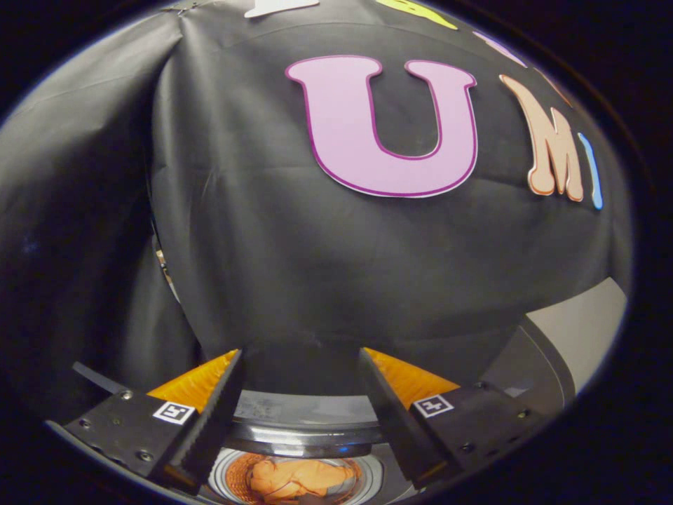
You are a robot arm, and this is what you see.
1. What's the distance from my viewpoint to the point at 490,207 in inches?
10.1
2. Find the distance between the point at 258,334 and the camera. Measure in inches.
12.1
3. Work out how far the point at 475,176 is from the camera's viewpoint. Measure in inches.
10.0
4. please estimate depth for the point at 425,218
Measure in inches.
10.3
